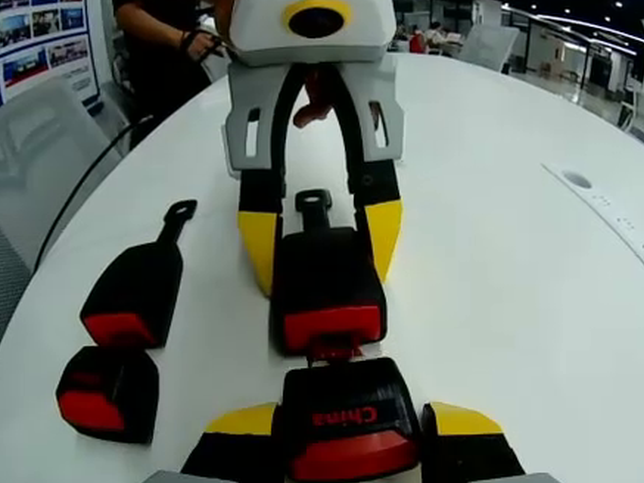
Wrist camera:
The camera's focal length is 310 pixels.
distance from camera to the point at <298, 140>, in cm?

Roughly 37.6 centimetres

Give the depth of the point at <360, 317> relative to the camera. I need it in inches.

Roughly 5.2 inches

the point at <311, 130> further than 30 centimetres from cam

Yes

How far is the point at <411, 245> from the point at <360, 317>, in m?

Roughly 0.091 metres

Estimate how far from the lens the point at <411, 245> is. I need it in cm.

Roughly 20.5 centimetres

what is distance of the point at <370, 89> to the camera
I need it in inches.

Roughly 6.1 inches

